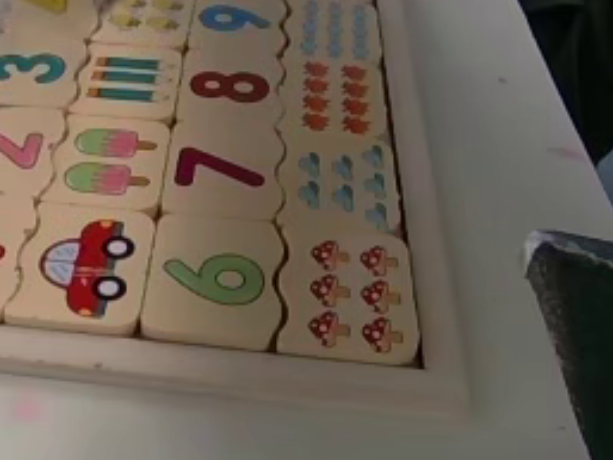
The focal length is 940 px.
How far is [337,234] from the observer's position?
215 mm

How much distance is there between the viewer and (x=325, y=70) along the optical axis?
0.265 meters

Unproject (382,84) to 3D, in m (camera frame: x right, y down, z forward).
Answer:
(0.021, -0.041, 0.270)

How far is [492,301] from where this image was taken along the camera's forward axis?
0.212m

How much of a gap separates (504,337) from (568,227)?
43mm

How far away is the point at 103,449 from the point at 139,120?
3.77 inches

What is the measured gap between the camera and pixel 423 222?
22.5 cm

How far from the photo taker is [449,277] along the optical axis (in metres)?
0.214

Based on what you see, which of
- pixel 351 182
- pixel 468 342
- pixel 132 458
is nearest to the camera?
pixel 132 458

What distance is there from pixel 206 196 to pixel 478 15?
0.134 metres

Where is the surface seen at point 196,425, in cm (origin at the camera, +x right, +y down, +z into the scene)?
(-2.1, 3.7, 17.7)

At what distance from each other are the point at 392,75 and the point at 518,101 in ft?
0.116

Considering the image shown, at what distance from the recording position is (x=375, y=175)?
23.2cm

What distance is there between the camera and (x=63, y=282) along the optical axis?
19.2 cm

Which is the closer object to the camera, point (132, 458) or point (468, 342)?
point (132, 458)

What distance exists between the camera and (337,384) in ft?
0.610

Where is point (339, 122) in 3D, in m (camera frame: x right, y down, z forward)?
(0.008, -0.028, 0.246)

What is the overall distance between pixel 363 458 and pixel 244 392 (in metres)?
0.025

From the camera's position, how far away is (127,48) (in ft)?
0.858

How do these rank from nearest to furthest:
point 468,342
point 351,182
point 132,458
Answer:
point 132,458
point 468,342
point 351,182

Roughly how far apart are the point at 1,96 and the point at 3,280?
68 millimetres

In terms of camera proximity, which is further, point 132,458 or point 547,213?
point 547,213
